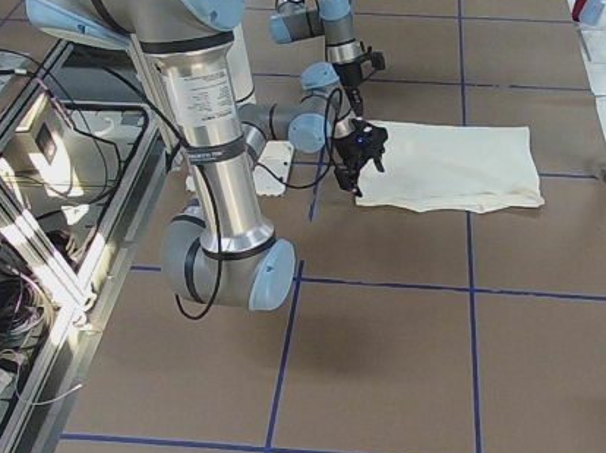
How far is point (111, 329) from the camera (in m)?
1.171
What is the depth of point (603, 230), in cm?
134.2
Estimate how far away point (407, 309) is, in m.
1.203
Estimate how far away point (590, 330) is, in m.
1.176
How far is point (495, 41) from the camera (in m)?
1.849
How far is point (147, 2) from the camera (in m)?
0.610
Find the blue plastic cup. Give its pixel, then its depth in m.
(592, 6), 1.941 m
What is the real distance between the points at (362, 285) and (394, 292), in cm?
7.6
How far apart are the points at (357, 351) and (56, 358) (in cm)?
141.7
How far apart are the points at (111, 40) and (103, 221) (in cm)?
183.0
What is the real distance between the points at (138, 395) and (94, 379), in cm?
10.3
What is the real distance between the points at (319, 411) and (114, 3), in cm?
74.1
